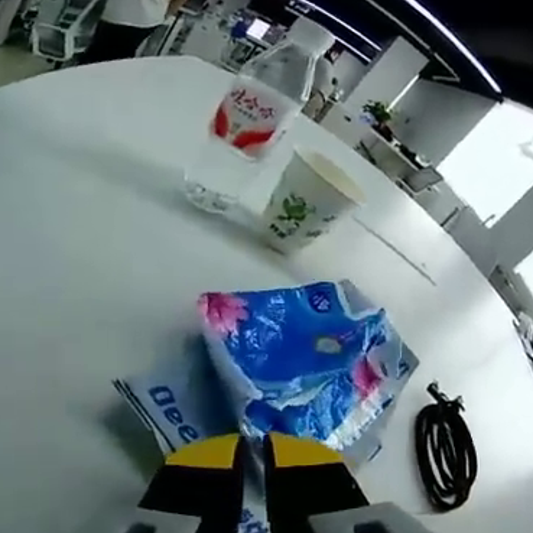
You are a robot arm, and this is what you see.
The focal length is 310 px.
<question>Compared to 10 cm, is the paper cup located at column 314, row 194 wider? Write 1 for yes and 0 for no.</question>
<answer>0</answer>
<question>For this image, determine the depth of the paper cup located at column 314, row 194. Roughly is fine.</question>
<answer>~22 cm.</answer>
